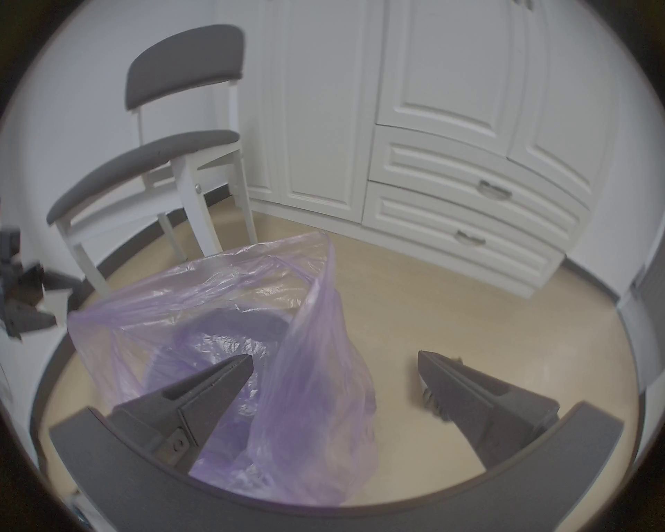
From where the picture was taken, the spot at x=336, y=216 is about 737 millimeters away.
From where the picture was taken, the spot at x=407, y=315 is about 496 millimeters away.
From where the picture was taken, the spot at x=331, y=146 is about 549 millimeters away.
